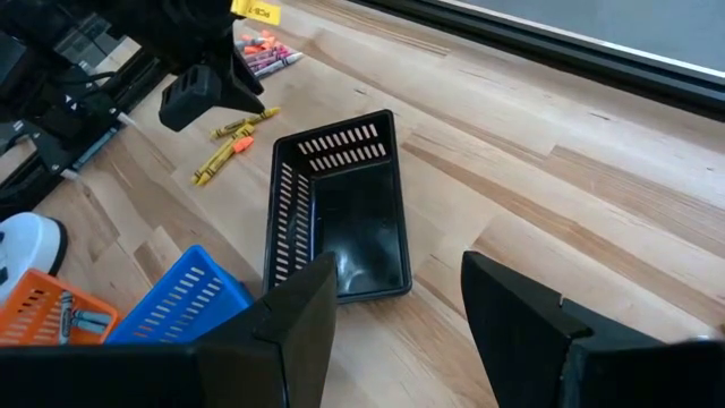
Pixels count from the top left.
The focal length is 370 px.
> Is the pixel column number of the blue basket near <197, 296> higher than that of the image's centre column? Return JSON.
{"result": "no"}
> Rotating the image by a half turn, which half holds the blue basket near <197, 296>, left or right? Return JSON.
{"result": "right"}
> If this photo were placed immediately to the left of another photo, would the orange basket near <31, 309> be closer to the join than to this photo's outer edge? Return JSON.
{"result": "no"}
